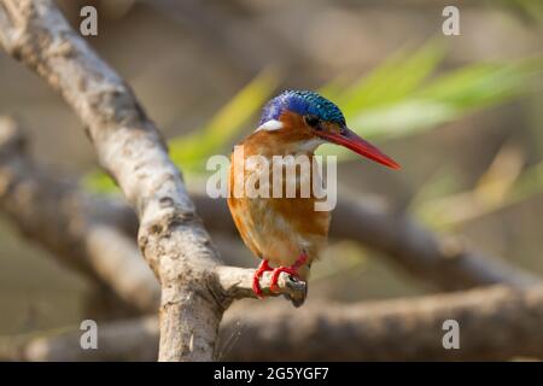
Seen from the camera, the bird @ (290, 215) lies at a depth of 67 cm.
